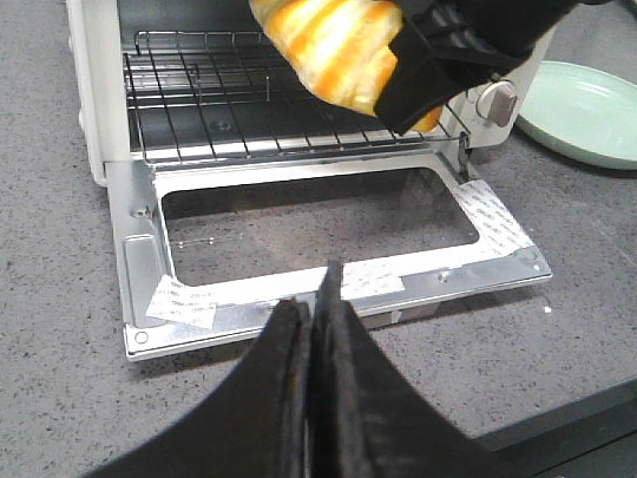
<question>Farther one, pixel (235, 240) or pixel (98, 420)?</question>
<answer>Pixel (235, 240).</answer>
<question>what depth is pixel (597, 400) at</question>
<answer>15.3in.</answer>
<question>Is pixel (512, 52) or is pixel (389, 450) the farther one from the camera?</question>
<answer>Pixel (512, 52).</answer>
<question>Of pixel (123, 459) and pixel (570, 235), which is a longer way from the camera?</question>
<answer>Pixel (570, 235).</answer>
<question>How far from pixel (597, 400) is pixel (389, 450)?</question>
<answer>14.7in.</answer>
